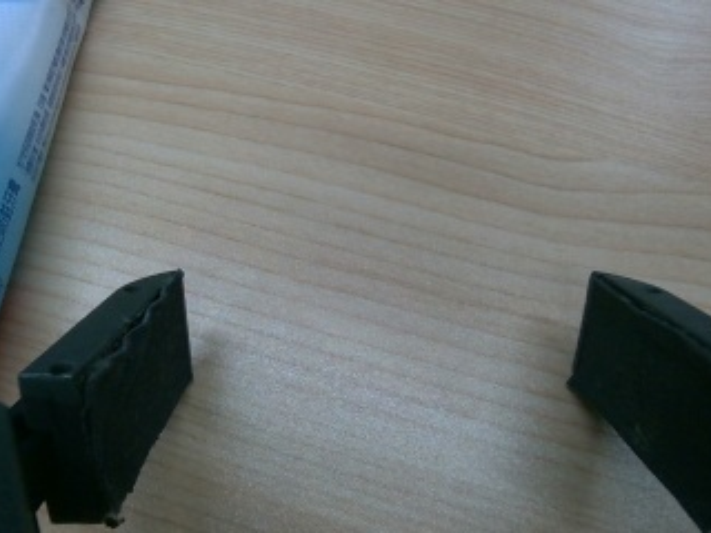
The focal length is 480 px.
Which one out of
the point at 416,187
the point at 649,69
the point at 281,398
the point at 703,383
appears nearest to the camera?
the point at 703,383

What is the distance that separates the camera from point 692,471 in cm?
6.7

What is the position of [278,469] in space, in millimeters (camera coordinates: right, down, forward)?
(-15, 41, 96)

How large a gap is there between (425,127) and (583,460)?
91 millimetres

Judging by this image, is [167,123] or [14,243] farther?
[167,123]

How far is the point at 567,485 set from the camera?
9.7 centimetres

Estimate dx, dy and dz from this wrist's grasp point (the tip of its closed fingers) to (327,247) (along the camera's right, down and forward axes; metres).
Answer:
(-0.012, -0.011, 0.006)

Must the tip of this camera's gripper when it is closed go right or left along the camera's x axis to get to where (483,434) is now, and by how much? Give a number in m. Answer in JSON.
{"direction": "right", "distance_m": 0.021}

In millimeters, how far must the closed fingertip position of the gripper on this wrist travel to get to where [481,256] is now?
27

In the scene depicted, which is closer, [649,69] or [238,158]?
[238,158]

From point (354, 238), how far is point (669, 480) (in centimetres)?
7.7

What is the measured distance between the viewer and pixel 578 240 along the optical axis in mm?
121

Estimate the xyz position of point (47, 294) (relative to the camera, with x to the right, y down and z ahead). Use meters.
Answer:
(-0.072, 0.007, 0.110)

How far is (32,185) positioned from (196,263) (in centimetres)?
4.4

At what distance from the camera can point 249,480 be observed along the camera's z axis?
0.313 feet

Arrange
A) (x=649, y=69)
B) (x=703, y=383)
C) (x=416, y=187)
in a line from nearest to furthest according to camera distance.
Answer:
1. (x=703, y=383)
2. (x=416, y=187)
3. (x=649, y=69)

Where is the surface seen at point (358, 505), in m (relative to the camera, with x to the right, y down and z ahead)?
(0.001, 0.047, 0.094)

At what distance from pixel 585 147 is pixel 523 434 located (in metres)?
0.08

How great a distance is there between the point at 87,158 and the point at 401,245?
87mm

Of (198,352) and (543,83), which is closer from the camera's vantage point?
(198,352)

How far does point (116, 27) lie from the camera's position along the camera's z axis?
154mm

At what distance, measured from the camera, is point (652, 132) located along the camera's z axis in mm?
138

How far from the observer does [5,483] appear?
4.6 centimetres

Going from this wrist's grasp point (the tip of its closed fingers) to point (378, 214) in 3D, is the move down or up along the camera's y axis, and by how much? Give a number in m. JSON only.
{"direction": "up", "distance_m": 0.020}

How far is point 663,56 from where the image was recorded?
6.02 inches

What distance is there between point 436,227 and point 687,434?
0.07 m

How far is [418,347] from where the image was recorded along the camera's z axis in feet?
0.35
